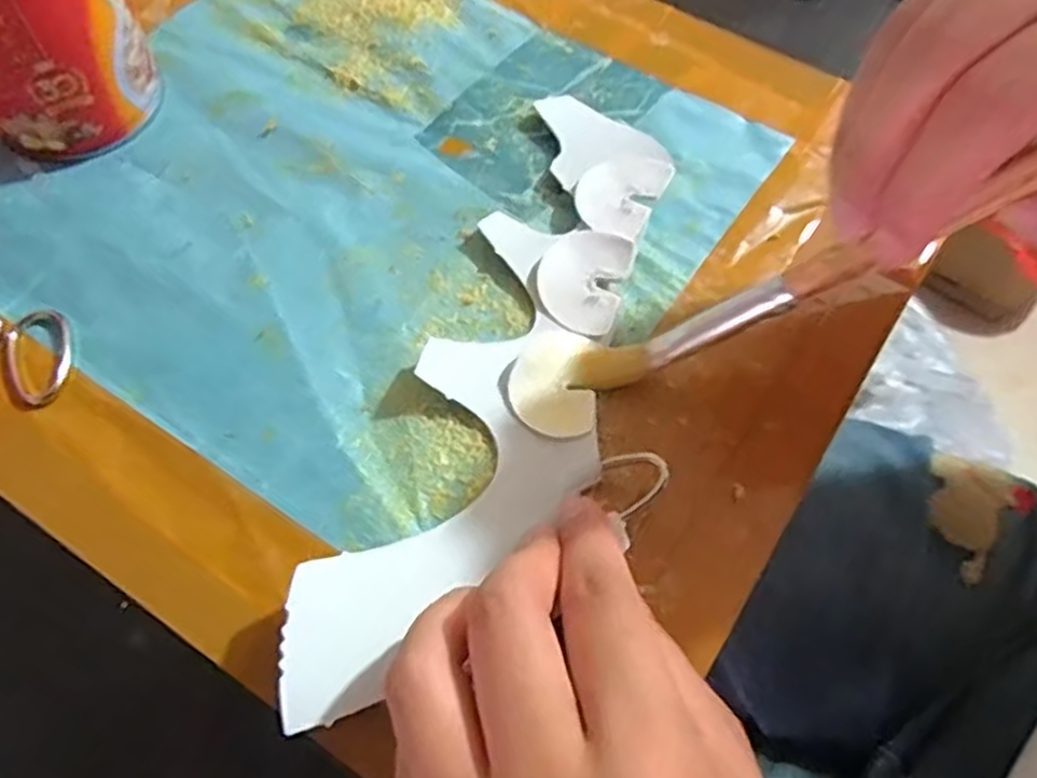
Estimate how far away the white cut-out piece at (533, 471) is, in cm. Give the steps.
Edge pixels: (624, 122), (305, 731)
Real size ~ 21.3 cm
Apparent size = sqrt((624 - 305)**2 + (731 - 122)**2) = 687 px
Focal length ~ 790 px
Depth = focal length * real size / apparent size = 790 * 21.3 / 687 = 24.5 cm
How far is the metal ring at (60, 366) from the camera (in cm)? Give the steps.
Edge pixels: (36, 310), (36, 410)
Real size ~ 3.2 cm
Apparent size = 410 - 310 = 100 px
Depth = focal length * real size / apparent size = 790 * 3.2 / 100 = 25.3 cm
